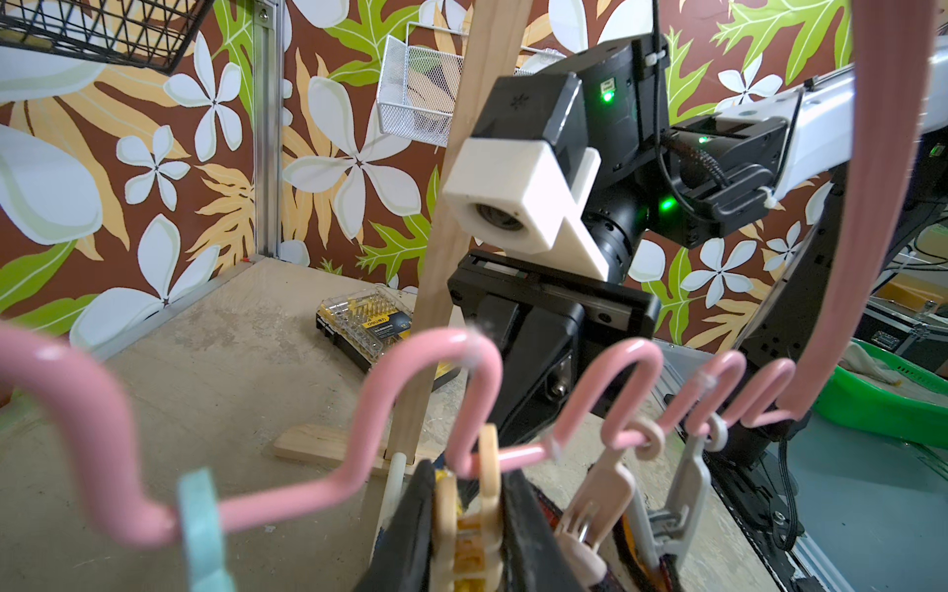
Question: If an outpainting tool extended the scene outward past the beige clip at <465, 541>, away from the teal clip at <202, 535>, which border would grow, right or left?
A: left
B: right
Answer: B: right

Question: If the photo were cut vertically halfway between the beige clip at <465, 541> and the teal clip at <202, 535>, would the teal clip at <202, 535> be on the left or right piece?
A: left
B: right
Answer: A: left

